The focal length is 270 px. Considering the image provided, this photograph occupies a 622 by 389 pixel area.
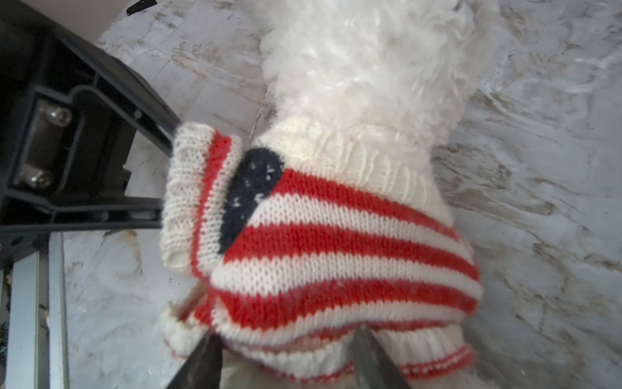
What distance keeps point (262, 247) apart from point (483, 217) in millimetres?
188

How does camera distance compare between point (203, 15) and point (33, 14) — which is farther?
point (203, 15)

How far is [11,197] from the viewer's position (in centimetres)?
7.8

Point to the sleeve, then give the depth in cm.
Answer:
(192, 198), 8.5 cm

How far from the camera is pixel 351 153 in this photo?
0.10 metres

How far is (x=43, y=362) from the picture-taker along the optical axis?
176 millimetres

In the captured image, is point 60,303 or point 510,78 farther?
point 510,78

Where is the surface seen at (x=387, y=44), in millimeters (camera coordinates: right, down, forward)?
(29, -55, 108)

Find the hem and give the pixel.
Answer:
(284, 349)

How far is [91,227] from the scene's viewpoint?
3.59 inches

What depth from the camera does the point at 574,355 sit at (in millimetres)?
169

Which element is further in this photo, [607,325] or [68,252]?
[68,252]

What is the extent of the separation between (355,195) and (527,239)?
0.551 feet

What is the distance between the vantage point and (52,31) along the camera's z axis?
0.246ft

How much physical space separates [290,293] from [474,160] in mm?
212

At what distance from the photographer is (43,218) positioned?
85mm

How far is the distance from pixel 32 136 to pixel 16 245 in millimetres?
214

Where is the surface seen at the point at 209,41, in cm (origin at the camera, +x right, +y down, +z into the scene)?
(-13.7, -19.2, 34.8)

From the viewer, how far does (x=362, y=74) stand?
0.358 ft
